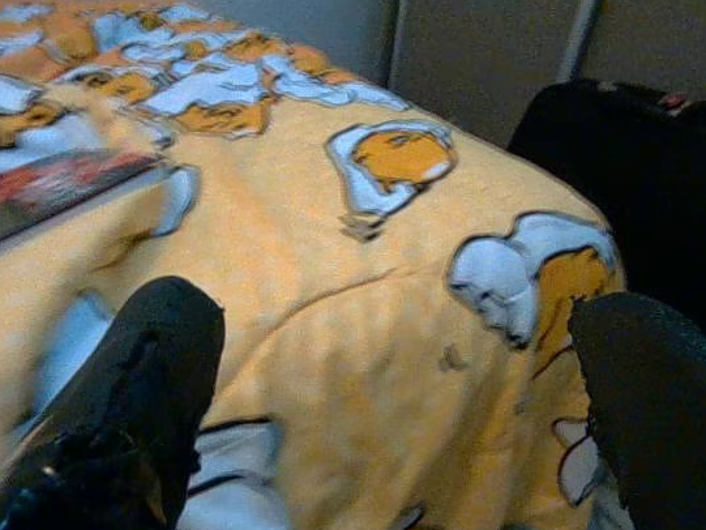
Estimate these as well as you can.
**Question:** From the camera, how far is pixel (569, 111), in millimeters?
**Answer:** 1028 mm

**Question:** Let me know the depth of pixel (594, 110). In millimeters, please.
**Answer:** 985 mm

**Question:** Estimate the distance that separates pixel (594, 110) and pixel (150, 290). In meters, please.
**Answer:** 1.059 m

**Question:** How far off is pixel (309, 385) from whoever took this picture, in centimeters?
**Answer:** 38.0 cm

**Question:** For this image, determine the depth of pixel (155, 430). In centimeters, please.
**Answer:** 6.9 cm

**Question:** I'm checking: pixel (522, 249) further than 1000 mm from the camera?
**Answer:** no

